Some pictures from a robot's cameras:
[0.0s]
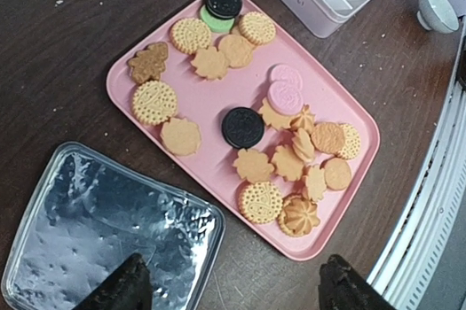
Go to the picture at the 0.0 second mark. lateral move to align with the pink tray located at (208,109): left by 1.2 inches
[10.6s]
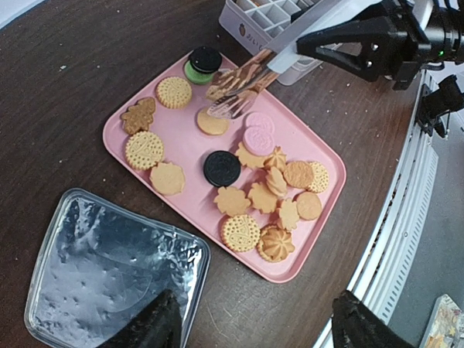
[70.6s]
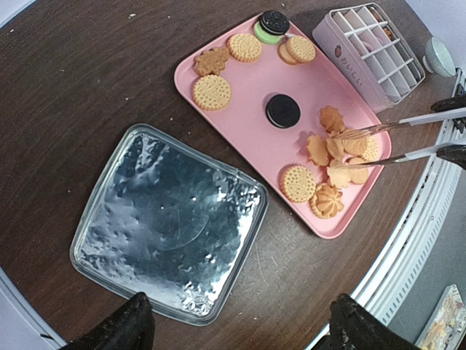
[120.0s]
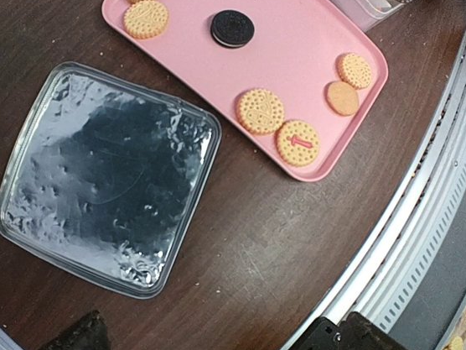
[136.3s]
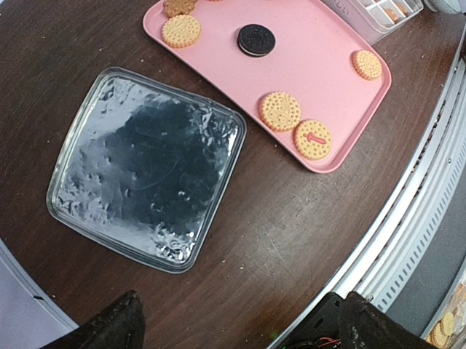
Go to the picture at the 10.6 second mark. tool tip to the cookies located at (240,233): 8.4 inches
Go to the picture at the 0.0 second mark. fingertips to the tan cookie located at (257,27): 12.3 inches
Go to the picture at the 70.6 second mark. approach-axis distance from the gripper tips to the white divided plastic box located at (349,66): 12.4 inches
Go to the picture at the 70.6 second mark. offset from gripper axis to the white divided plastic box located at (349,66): right by 6.7 inches; up by 4.6 inches
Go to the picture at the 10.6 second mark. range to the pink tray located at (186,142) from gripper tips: 10.2 inches
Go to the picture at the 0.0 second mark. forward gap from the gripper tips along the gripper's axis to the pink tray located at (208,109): 9.3 inches
